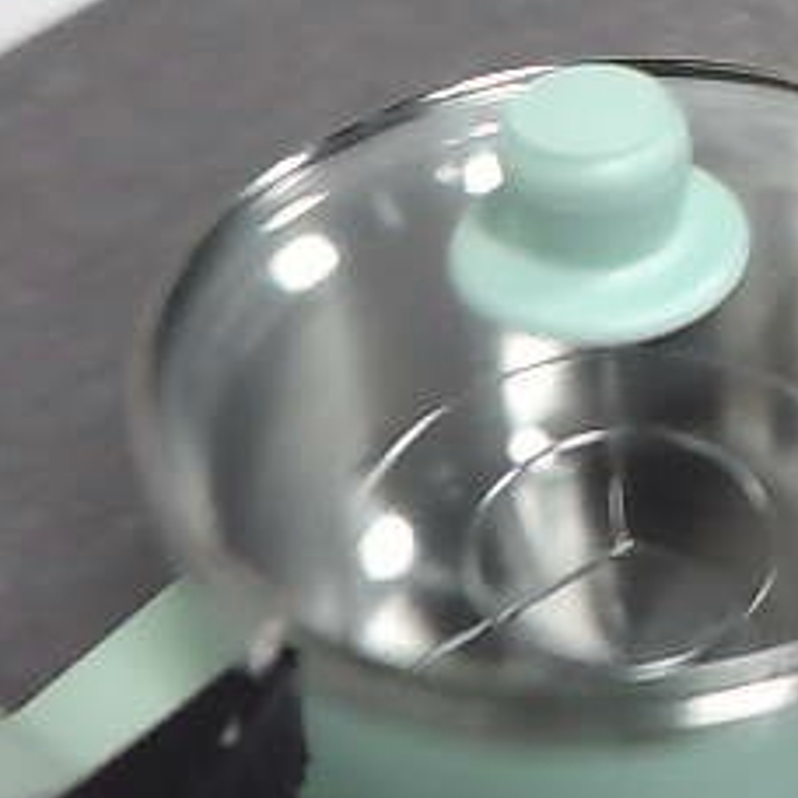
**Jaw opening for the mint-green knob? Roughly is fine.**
approx. 4 centimeters

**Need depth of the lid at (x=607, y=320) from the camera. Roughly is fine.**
approx. 25 centimeters

